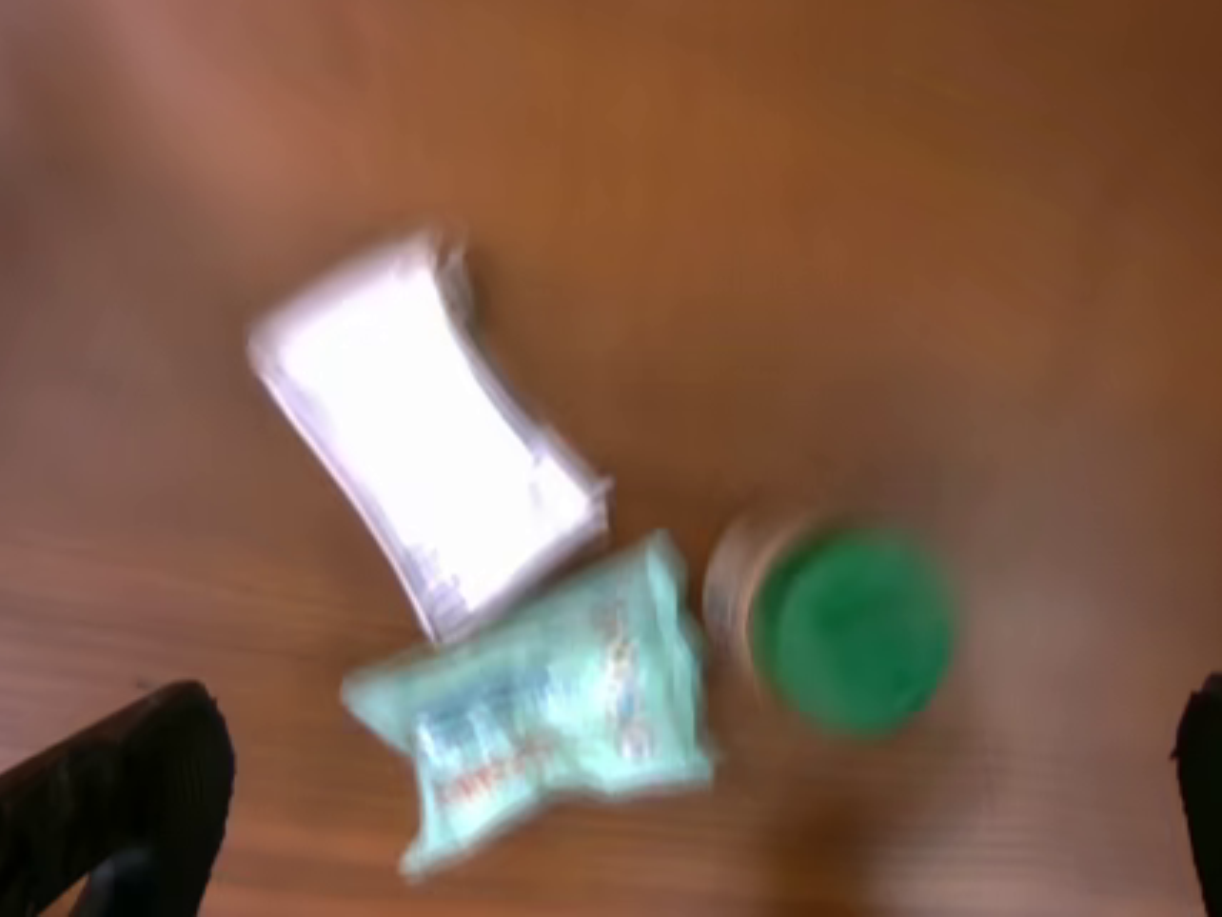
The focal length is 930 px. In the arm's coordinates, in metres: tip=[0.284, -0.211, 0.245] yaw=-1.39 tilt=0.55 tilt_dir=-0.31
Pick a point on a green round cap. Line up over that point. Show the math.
Green round cap: at (852, 629)
Spot straight below the gripper: (517, 511)
Gap right in the image ≈ 0.102 m
Gap up in the image ≈ -0.034 m
Image right, in the arm's axes = (cos(yaw), sin(yaw)) = (cos(-1.39), sin(-1.39)) = (0.180, -0.984)
Image up, in the arm's axes = (-sin(yaw), cos(yaw)) = (0.984, 0.180)
Move = gap right · image right + gap up · image up = 0.102 · (0.180, -0.984) + (-0.034) · (0.984, 0.180) = (-0.015, -0.106) m
Target = tip + move = (0.284, -0.211) + (-0.015, -0.106) = (0.269, -0.317) m
Distance to move = √((-0.015)² + (-0.106)²) = 0.107 m
Lined up already (within 0.02 m)? 0.107 ≥ 0.02, so no
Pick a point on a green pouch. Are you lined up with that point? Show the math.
Green pouch: at (532, 715)
Spot straight below the gripper: (517, 511)
Gap right in the image ≈ 0.003 m
Gap up in the image ≈ -0.065 m
Image right, in the arm's axes = (cos(yaw), sin(yaw)) = (cos(-1.39), sin(-1.39)) = (0.180, -0.984)
Image up, in the arm's axes = (-sin(yaw), cos(yaw)) = (0.984, 0.180)
Move = gap right · image right + gap up · image up = 0.003 · (0.180, -0.984) + (-0.065) · (0.984, 0.180) = (-0.063, -0.015) m
Target = tip + move = (0.284, -0.211) + (-0.063, -0.015) = (0.221, -0.226) m
Distance to move = √((-0.063)² + (-0.015)²) = 0.065 m
Lined up (within 0.02 m)? 0.065 ≥ 0.02, so no
